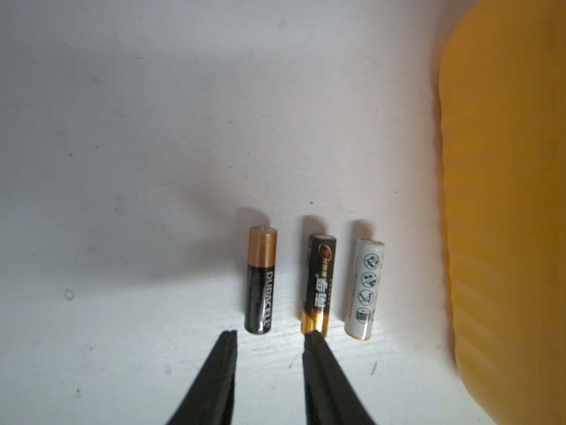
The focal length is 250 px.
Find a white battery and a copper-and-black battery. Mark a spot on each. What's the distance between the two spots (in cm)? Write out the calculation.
White battery: at (365, 288), depth ~ 12.7 cm
Copper-and-black battery: at (260, 286), depth ~ 11.9 cm
Difference across the image ~ 5.4 cm
Depth difference = 12.7 - 11.9 = 0.8 cm
Distance = sqrt(difference across the image**2 + depth difference**2) = sqrt(5.4**2 + 0.8**2) = 5.5 cm
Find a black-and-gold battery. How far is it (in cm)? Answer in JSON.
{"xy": [319, 282], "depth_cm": 12.3}
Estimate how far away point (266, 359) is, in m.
0.14
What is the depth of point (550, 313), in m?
0.09
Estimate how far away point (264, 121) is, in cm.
12.2
